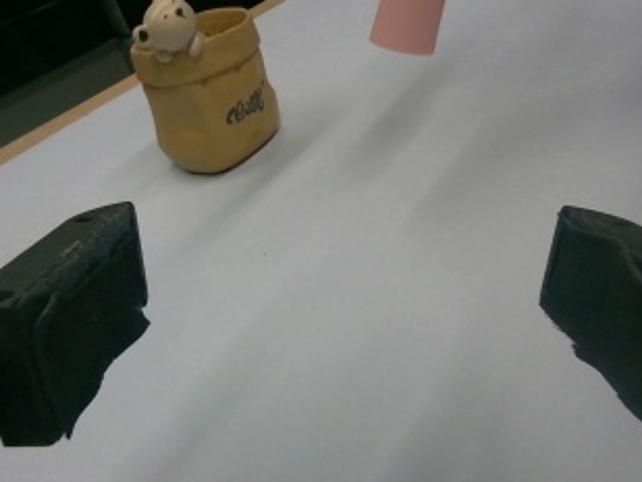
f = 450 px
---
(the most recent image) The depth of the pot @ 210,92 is 0.260 m.
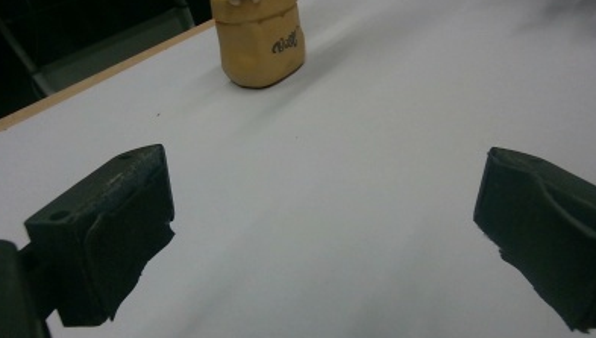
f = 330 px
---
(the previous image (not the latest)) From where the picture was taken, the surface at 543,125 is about 0.266 m away.
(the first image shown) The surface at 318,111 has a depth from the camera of 0.331 m.
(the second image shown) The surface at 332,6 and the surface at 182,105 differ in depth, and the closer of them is the surface at 182,105.
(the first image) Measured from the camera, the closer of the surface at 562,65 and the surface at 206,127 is the surface at 206,127.
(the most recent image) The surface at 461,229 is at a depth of 0.165 m.
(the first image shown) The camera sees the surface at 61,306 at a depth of 0.069 m.
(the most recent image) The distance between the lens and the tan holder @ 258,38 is 0.282 m.
